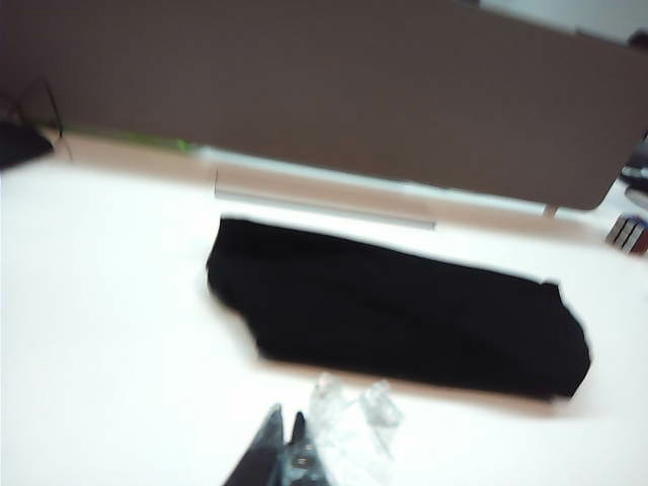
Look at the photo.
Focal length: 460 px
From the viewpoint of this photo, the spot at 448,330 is 0.51 metres away.
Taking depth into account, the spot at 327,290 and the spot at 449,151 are 0.44 metres apart.
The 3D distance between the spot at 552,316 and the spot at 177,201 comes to 0.52 metres.
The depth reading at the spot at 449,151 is 0.84 metres.
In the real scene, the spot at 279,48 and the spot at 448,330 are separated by 0.48 metres, point to point.
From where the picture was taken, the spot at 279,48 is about 0.69 metres away.
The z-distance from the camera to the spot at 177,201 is 0.65 metres.
